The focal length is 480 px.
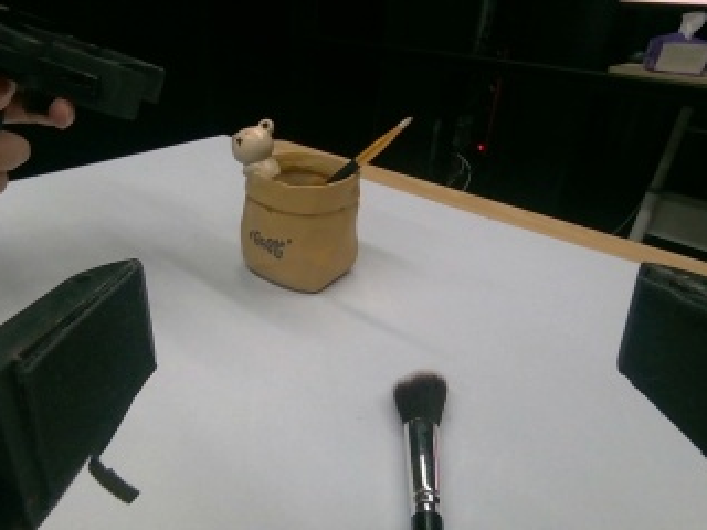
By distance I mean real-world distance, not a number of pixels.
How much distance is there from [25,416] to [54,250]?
1.180ft

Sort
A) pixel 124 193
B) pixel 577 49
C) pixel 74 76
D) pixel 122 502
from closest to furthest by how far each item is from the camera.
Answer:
1. pixel 122 502
2. pixel 74 76
3. pixel 124 193
4. pixel 577 49

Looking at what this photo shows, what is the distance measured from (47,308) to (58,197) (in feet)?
1.489

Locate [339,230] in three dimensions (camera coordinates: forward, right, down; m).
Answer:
(0.317, -0.010, -0.023)

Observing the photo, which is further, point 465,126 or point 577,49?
point 465,126

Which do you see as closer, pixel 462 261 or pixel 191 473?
pixel 191 473

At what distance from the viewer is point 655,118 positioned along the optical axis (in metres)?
1.424

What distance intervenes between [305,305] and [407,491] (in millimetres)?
145

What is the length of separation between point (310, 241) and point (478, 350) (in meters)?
0.123

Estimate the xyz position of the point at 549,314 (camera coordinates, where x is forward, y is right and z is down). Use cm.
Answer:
(31.9, 12.9, 3.3)

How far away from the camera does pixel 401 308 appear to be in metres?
0.318

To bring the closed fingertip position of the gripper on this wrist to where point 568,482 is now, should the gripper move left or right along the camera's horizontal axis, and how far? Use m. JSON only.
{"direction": "right", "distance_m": 0.085}

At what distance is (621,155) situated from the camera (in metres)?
1.523

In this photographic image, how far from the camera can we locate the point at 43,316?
0.064 m

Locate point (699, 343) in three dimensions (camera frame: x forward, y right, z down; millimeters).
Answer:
(70, 51, 11)

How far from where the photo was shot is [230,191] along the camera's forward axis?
48.6cm

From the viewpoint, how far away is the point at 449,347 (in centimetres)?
28.3

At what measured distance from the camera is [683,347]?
7.3cm

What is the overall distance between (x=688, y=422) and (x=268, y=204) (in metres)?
0.261

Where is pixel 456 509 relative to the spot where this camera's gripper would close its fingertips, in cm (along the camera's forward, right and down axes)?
(8.0, 3.4, 9.1)

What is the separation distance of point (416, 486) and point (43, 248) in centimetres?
33.0

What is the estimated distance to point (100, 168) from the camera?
52.2 cm

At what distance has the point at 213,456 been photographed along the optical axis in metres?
0.209

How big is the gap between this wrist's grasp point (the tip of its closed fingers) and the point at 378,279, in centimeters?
23.6

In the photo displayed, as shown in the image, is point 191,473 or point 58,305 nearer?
point 58,305

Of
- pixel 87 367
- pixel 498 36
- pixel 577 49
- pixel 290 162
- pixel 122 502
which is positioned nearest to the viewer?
pixel 87 367

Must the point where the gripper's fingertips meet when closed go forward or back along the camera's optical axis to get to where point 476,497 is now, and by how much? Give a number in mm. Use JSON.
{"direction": "forward", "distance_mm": 85}
